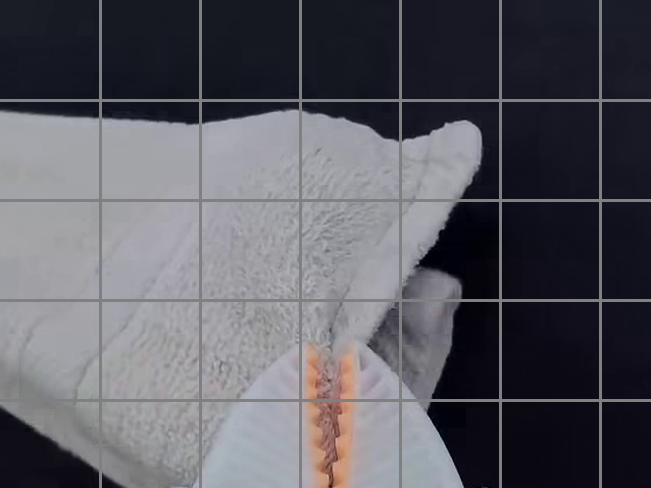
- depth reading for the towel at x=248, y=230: 17.7 cm
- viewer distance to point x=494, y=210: 17.3 cm
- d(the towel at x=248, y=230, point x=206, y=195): 2.2 cm
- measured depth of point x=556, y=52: 18.7 cm
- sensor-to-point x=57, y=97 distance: 25.2 cm
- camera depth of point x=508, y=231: 16.9 cm
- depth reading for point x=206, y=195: 19.0 cm
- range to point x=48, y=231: 20.2 cm
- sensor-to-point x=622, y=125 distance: 17.0 cm
